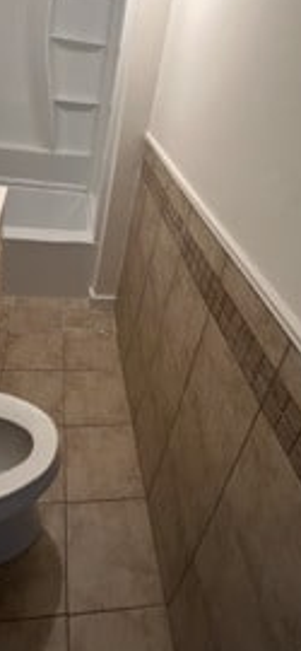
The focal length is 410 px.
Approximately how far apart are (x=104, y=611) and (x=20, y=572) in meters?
0.25

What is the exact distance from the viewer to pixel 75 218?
2.59 meters

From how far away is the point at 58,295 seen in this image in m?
2.25

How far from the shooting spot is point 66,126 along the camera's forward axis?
2.48 meters

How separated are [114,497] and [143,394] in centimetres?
33

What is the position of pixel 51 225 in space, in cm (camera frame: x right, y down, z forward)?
(-66, -66, 258)

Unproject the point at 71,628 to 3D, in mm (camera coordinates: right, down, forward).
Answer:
(-215, 739, 1274)

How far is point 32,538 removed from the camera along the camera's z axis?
53.2 inches

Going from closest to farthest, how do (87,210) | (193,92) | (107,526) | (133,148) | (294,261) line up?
(294,261)
(193,92)
(107,526)
(133,148)
(87,210)

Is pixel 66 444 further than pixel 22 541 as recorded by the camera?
Yes

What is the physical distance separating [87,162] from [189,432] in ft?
6.71

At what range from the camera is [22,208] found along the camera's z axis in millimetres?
2557

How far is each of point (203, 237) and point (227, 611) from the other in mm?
787

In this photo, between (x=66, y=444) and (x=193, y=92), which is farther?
(x=66, y=444)

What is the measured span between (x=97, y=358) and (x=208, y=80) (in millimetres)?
1308

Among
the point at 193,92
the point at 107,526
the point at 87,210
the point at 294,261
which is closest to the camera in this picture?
the point at 294,261

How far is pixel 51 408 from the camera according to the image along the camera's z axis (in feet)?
5.75

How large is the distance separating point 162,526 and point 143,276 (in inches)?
32.6

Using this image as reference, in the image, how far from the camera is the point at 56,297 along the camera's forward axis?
2.25 m

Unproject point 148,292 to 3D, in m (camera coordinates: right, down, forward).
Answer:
(-0.01, -0.14, 1.62)

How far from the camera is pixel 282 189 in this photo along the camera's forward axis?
30.1 inches

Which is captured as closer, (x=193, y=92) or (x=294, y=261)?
(x=294, y=261)

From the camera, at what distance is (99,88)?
2.38 meters
